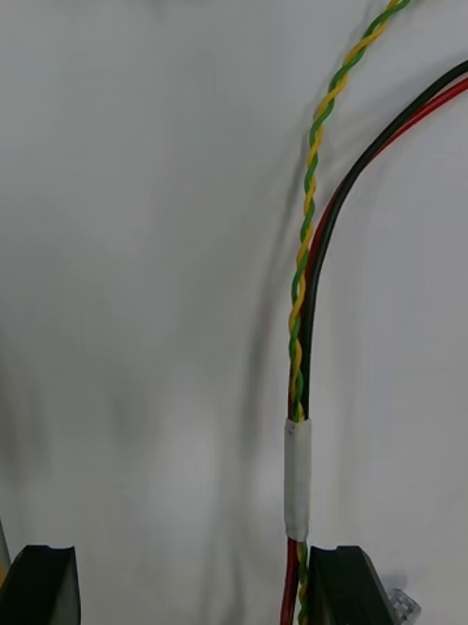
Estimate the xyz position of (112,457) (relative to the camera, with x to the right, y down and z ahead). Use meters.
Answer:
(-0.028, 0.034, 0.118)

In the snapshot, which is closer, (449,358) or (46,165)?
(46,165)

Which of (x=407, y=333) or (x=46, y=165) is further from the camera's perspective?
(x=407, y=333)

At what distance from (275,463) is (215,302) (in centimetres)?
4.4

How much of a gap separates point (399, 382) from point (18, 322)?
8.6 cm

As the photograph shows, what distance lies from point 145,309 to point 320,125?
0.050m

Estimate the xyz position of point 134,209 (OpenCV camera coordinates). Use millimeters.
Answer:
(-20, -20, 100)

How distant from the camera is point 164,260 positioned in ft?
0.343

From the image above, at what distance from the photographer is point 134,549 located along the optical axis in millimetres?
127

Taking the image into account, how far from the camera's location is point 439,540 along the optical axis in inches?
5.54

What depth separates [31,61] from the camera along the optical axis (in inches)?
3.50

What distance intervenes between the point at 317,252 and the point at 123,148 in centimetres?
4.4

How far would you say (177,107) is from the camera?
0.095 metres

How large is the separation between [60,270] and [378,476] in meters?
0.091

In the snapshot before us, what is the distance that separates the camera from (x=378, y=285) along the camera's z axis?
4.47 inches

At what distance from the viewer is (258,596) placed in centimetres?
13.8

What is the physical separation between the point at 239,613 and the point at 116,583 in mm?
35

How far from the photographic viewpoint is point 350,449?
12.7 cm

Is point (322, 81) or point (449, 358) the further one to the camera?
point (449, 358)

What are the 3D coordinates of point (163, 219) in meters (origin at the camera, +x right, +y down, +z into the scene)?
(-0.014, -0.018, 0.102)

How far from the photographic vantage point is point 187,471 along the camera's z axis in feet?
0.399
